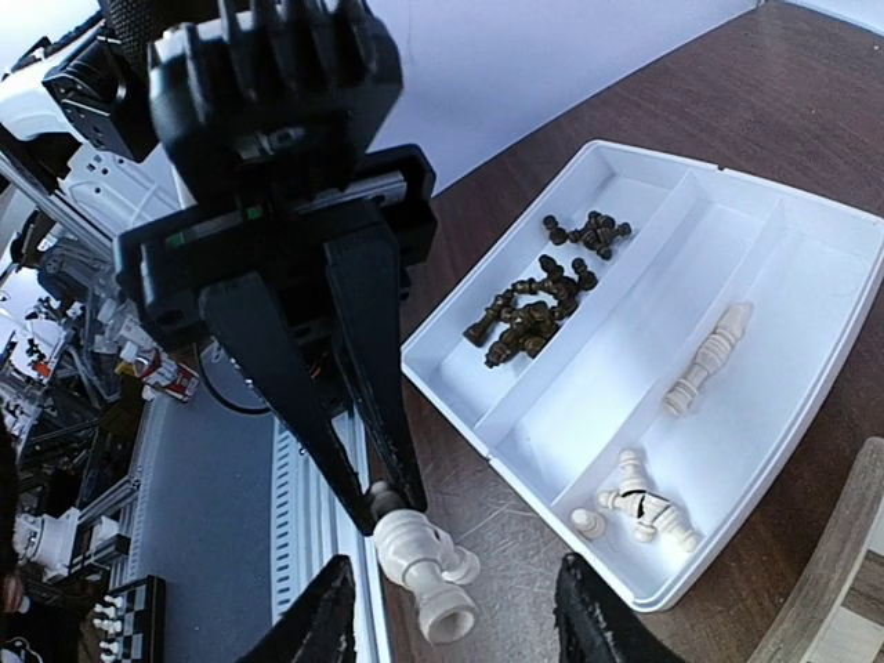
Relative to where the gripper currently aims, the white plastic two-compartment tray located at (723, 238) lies 0.202 meters right and 0.026 meters up.
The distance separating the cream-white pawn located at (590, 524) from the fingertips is 0.171 meters.
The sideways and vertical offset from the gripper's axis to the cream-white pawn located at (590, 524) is 0.076 meters right and 0.106 meters down.
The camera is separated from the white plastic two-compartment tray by 0.305 meters.
